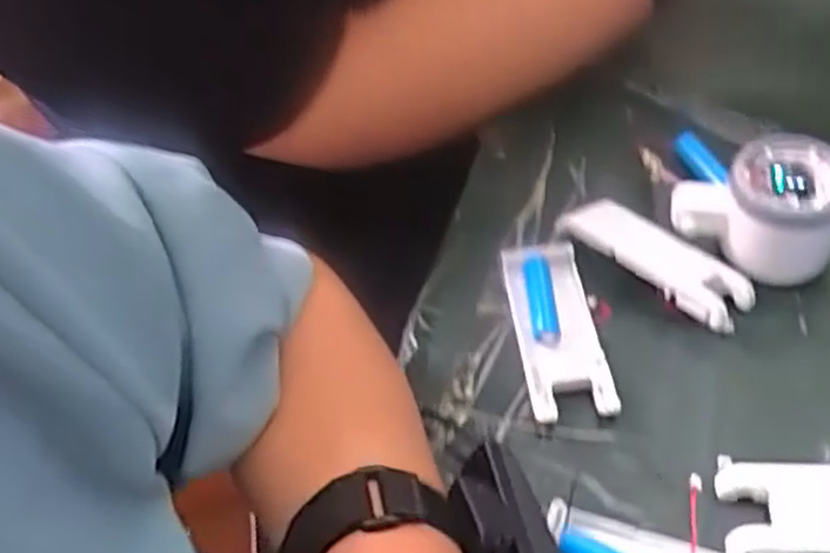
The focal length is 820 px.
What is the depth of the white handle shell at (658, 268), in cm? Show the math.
Edges: (580, 206), (747, 311)
Physical size ≈ 10.6 cm
Size in the image = √((747 - 580)² + (311 - 206)²) = 197 px
Distance = focal length × physical size / size in the image = 820 × 10.6 / 197 = 44.1 cm
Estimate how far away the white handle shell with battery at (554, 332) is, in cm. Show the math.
Edges: (560, 242), (600, 416)
Physical size ≈ 9.1 cm
Size in the image = √((600 - 560)² + (416 - 242)²) = 179 px
Distance = focal length × physical size / size in the image = 820 × 9.1 / 179 = 41.7 cm
